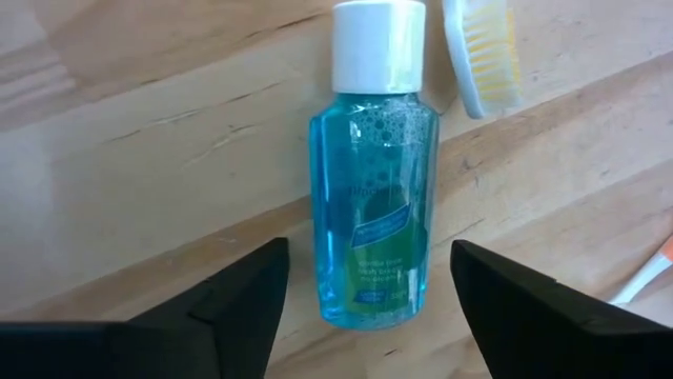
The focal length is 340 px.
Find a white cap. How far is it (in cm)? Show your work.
Pixel: (380, 25)
Opposite edges: (333, 46), (423, 46)
Span in pixels = 423 - 333 = 90 px
Real span ~ 2.2 cm
Depth = focal length * real span / span in pixels = 340 * 2.2 / 90 = 8.3 cm
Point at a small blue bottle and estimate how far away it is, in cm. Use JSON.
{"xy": [374, 132], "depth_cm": 8.3}
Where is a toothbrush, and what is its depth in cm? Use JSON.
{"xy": [477, 19], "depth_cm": 9.0}
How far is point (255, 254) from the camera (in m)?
0.09
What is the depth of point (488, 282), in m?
0.08
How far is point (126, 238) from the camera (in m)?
0.10
